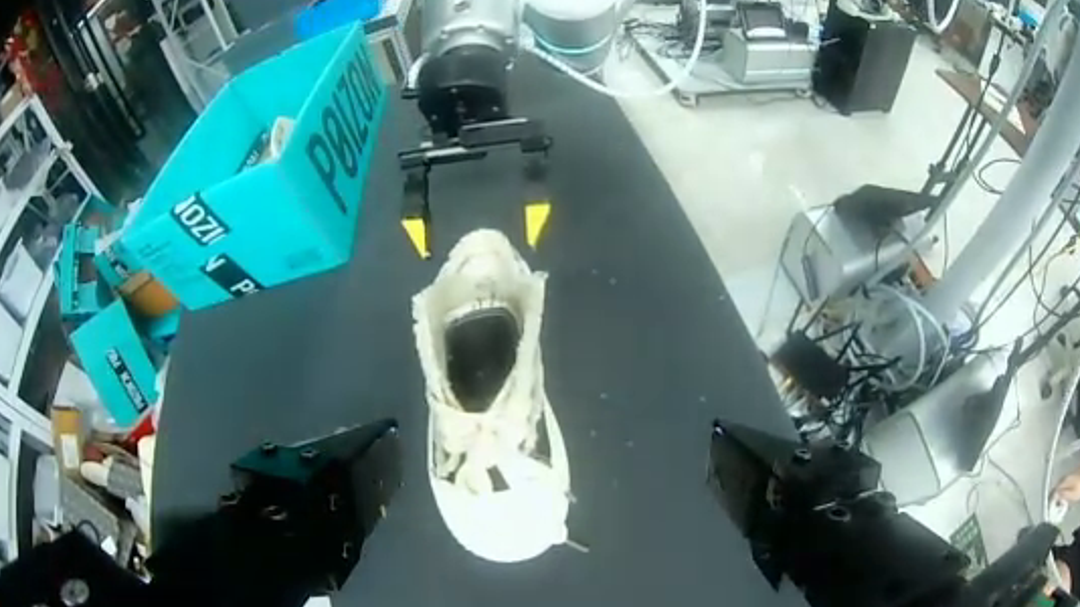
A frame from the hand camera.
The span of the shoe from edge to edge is 2.8 inches.
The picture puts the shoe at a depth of 9.3 inches.
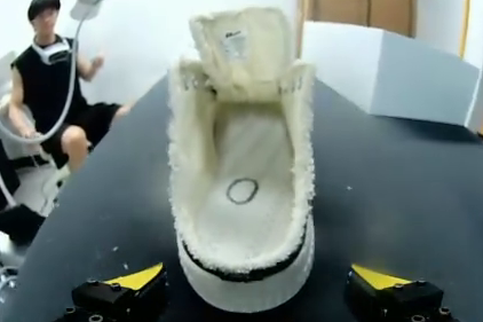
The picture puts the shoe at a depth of 7.6 inches.
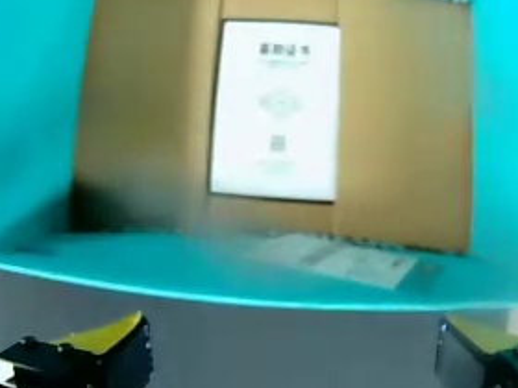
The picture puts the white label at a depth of 13.6 inches.
